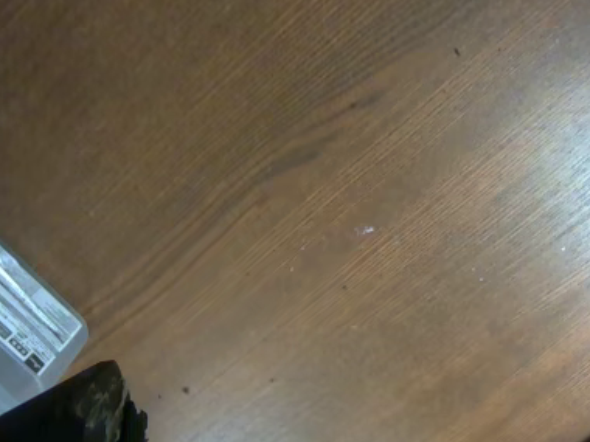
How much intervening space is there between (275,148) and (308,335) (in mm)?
134

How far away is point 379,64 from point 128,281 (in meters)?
0.215

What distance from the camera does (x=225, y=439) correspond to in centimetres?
39.1

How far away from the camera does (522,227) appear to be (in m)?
0.317

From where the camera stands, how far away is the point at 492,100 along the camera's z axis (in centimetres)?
29.2

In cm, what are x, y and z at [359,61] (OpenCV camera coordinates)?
(3.9, -9.4, 29.2)

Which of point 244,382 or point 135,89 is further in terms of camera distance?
point 244,382

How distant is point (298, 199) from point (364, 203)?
0.042 meters

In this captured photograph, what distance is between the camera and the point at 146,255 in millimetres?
345

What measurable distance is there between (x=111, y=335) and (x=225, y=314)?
0.081m

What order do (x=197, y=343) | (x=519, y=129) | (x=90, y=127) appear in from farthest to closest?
(x=197, y=343) → (x=90, y=127) → (x=519, y=129)

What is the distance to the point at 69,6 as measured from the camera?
29.7cm

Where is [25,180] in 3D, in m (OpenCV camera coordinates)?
(-0.163, -0.025, 0.334)

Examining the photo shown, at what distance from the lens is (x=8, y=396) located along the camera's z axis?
276 mm

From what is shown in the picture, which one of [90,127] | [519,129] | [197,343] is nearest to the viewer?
[519,129]

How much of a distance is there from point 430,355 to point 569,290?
10.8 centimetres

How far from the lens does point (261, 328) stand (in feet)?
1.169

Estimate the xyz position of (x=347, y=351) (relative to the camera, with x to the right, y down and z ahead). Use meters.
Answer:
(0.038, 0.092, 0.358)

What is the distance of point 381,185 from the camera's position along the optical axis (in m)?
0.316

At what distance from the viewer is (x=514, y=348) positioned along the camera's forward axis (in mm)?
348

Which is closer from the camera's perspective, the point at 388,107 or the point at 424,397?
the point at 388,107

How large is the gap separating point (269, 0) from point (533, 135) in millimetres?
178

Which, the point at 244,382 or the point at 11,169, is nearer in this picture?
the point at 11,169
